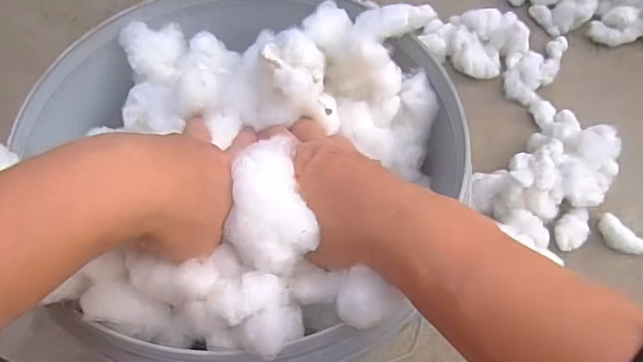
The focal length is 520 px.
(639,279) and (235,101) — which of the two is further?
(639,279)

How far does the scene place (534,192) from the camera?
71.9 cm

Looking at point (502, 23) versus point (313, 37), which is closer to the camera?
point (313, 37)

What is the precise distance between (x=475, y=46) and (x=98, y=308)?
798 mm

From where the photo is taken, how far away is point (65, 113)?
382 mm

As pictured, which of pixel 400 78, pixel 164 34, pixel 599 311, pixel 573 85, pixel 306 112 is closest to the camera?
pixel 599 311

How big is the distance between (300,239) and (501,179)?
53.1 cm

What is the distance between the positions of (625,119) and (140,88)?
753mm

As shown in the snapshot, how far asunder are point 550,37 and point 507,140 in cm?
25.2

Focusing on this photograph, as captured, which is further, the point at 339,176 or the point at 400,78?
the point at 400,78

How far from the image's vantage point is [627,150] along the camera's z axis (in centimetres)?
81.6

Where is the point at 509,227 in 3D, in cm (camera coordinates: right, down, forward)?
(24.1, 6.1, 70.0)

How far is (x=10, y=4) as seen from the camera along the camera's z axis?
0.993m

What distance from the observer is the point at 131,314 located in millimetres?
262

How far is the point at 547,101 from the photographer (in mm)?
861

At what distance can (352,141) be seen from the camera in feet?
1.205

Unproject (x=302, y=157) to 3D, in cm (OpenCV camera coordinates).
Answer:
(-1.3, -1.4, 31.2)

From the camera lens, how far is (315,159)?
1.007ft

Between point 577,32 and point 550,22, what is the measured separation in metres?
0.050

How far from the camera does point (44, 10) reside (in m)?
0.981

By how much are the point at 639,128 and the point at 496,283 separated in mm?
767

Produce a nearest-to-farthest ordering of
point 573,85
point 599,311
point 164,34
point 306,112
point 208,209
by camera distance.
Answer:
point 599,311 < point 208,209 < point 306,112 < point 164,34 < point 573,85

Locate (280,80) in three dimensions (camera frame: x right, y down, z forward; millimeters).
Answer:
(-28, -65, 338)
